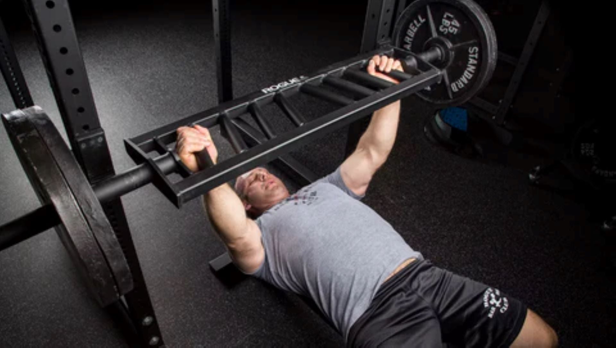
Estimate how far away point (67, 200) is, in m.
0.792
